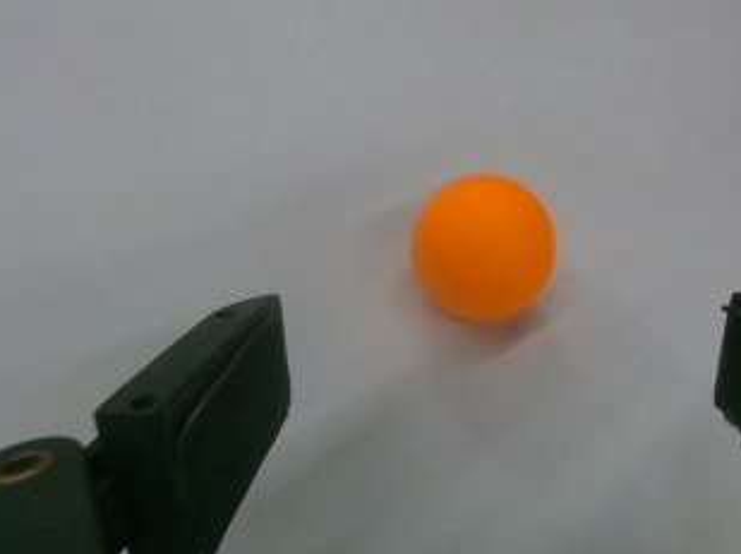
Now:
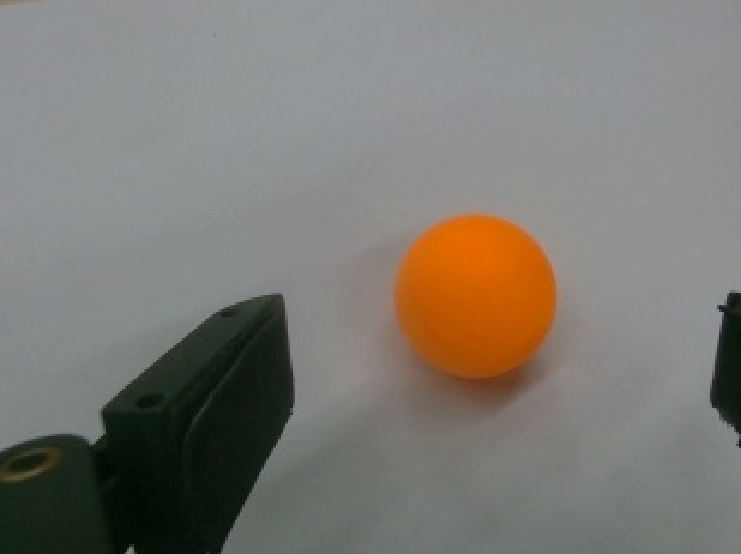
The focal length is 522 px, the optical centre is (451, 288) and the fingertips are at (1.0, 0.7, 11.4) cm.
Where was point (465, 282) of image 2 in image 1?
[475, 232]
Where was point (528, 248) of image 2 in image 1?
[532, 204]
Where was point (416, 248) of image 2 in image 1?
[430, 204]
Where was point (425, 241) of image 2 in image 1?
[439, 197]
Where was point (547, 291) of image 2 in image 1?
[548, 241]
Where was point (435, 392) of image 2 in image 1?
[445, 343]
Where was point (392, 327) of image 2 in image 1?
[407, 279]
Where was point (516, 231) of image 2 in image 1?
[522, 189]
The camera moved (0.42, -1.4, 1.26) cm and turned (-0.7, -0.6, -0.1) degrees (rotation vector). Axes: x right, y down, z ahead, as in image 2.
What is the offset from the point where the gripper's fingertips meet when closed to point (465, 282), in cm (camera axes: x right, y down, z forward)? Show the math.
In image 1: (475, 232)
Lens distortion: small
With the camera's turn undone = (475, 232) rotated by (0.7, 0.6, 0.1) degrees = (481, 226)
Parallax in y = 226 − 282 = -56 px
Pixels from centre = 226 − 288 = -62 px
Depth = (focal length × move down − pixels from centre × move ahead) / parallax = (522 × (-1.4) − (-62) × 1.26) / (-56) = (-730.8 − (-78.12)) / (-56) = -652.68 / (-56) = 11.7 cm
Right of the camera = (x − centre x) × depth / focal length = (465 − 451) × 11.7 / 522 = 0.3 cm
Down from the camera = (y − centre y) × depth / focal length = (282 − 288) × 11.7 / 522 = -0.1 cm
From the fingertips = (right, down, depth) − fingertips = (0.3, -0.1, 11.7) − (1.0, 0.7, 11.4) = (-0.7, -0.8, 0.3) cm
Between the fingers? maybe
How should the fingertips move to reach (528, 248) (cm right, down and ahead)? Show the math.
In image 1: (532, 204)
Lens distortion: small
With the camera's turn undone = (532, 204) rotated by (0.7, 0.6, 0.1) degrees = (538, 197)
Parallax in y = 197 − 248 = -51 px
Pixels from centre = 197 − 288 = -91 px
Depth = (focal length × move down − pixels from centre × move ahead) / parallax = (522 × (-1.4) − (-91) × 1.26) / (-51) = (-730.8 − (-114.66)) / (-51) = -616.14 / (-51) = 12.1 cm
Right of the camera = (x − centre x) × depth / focal length = (528 − 451) × 12.1 / 522 = 1.8 cm
Down from the camera = (y − centre y) × depth / focal length = (248 − 288) × 12.1 / 522 = -0.9 cm
From the fingertips = (right, down, depth) − fingertips = (1.8, -0.9, 12.1) − (1.0, 0.7, 11.4) = (0.8, -1.6, 0.7) cm
Between the fingers? maybe
